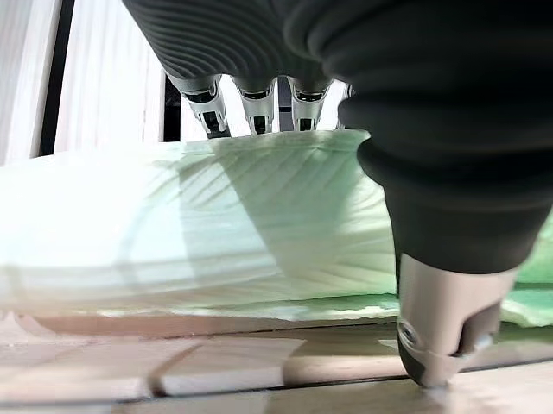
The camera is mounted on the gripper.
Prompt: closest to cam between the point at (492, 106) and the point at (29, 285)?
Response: the point at (492, 106)

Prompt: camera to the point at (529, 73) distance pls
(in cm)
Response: 3.6 centimetres

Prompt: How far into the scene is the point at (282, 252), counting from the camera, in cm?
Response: 10.1 centimetres

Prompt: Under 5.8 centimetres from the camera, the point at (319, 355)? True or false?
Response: false

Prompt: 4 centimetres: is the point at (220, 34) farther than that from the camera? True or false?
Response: true

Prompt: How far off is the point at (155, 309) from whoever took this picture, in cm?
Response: 11.3 centimetres

